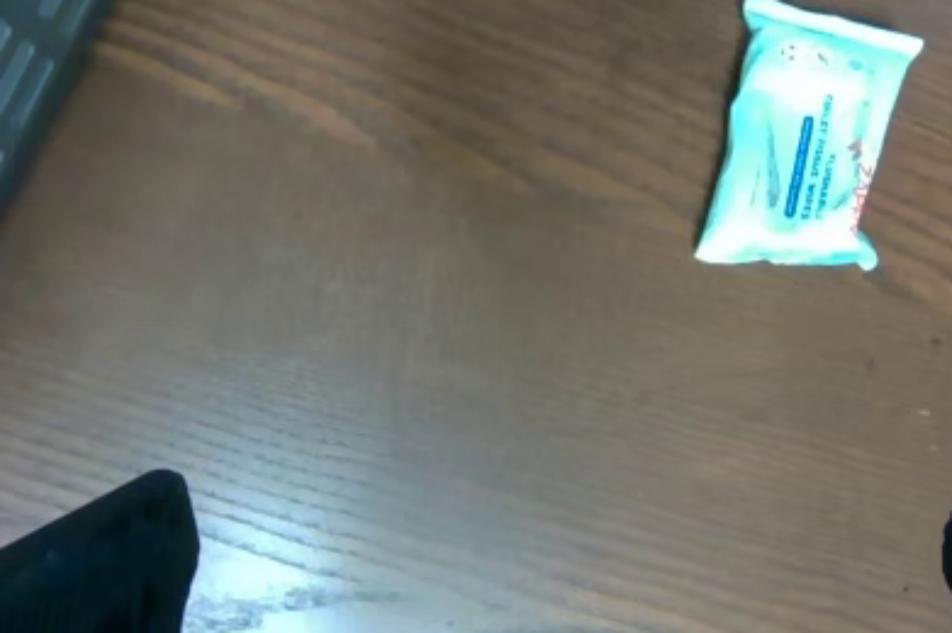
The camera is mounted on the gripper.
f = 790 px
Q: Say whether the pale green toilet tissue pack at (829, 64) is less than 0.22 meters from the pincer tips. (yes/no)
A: No.
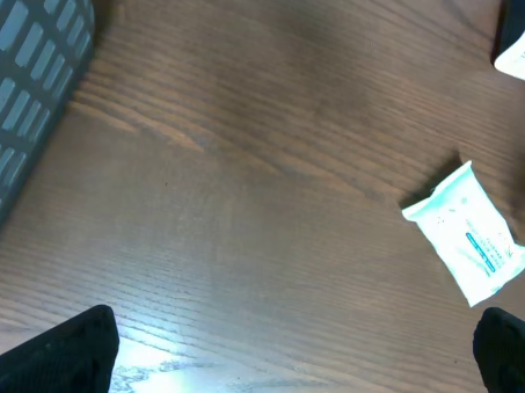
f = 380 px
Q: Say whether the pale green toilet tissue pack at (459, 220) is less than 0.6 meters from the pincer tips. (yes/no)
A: Yes.
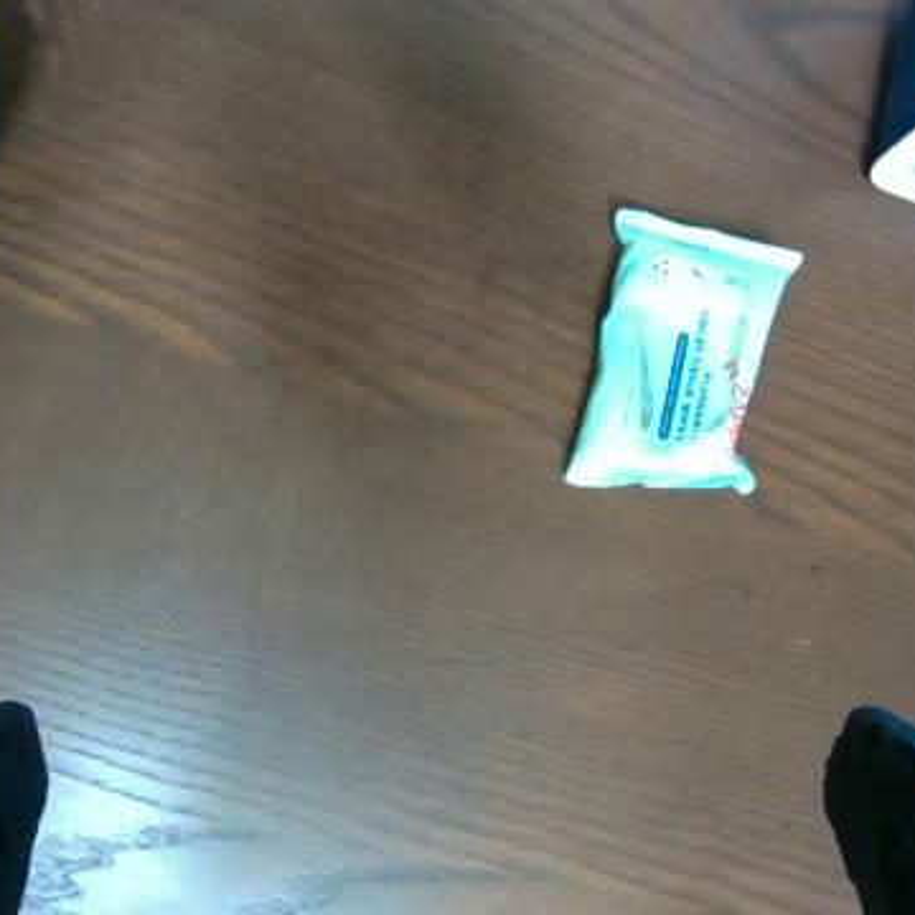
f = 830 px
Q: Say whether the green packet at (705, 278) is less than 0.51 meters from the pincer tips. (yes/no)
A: Yes.
